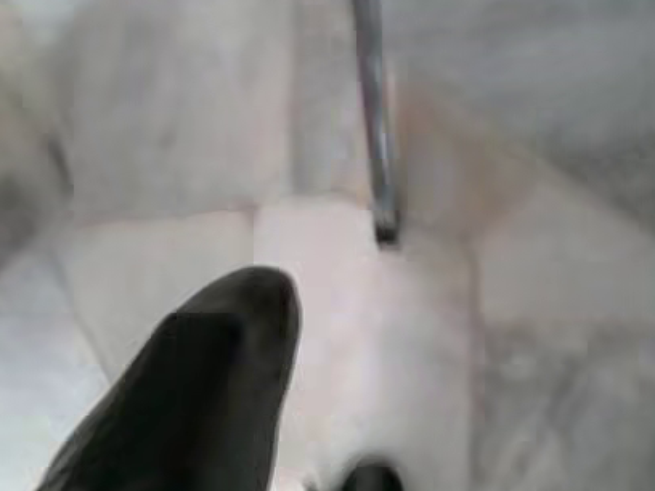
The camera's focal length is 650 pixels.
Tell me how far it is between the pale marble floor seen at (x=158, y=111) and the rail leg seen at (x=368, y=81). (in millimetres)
About 221 mm, straight-line.

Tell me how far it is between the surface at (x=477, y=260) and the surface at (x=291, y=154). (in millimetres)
About 214 mm, straight-line.

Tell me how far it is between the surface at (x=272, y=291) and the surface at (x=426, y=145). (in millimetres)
About 570 mm, straight-line.

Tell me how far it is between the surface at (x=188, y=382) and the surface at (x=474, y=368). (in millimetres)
About 577 mm, straight-line.

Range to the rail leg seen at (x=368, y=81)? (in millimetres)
About 652 mm from the camera.

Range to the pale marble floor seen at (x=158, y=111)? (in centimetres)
About 69.5 cm.

